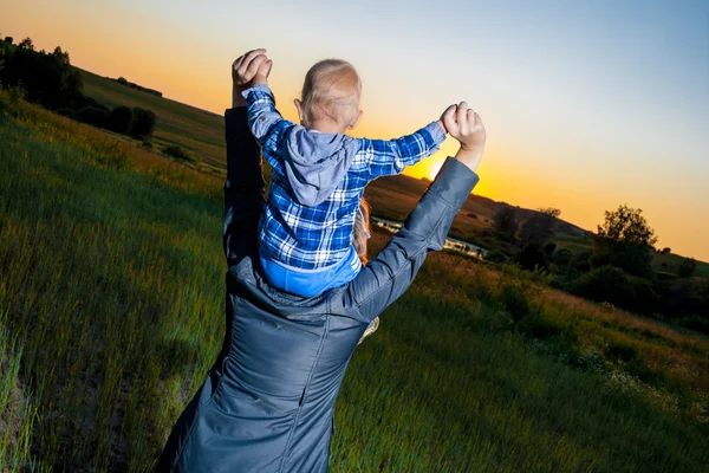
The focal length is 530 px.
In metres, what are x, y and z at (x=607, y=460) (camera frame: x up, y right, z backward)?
(-2.48, 2.80, -5.82)

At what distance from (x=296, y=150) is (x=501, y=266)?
31.0m

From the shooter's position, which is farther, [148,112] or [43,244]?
[148,112]

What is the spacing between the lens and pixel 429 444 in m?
3.94

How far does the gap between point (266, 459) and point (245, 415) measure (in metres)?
0.13

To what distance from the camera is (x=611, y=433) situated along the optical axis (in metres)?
7.04

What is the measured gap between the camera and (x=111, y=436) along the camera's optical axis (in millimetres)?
2631

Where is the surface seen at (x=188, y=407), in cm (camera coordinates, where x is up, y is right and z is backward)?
(-46, -45, -143)

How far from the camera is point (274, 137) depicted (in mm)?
1344

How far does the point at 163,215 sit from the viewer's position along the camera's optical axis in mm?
8516

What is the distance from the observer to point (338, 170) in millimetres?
1242

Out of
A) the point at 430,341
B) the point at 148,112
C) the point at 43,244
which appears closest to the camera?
the point at 43,244

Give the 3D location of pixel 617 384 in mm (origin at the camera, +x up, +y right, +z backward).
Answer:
(-2848, 5049, -10117)

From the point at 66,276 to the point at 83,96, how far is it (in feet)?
213

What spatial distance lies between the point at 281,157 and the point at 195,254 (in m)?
5.19

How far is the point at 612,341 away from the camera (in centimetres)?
1567

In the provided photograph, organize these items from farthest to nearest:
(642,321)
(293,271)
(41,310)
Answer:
1. (642,321)
2. (41,310)
3. (293,271)

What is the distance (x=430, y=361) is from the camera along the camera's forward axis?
22.4 feet

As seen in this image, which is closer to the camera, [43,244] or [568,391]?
[43,244]

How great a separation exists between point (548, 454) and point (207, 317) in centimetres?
336

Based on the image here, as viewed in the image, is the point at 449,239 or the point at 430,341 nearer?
the point at 430,341

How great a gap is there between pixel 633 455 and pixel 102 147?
48.4ft

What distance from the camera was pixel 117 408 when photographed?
9.32ft
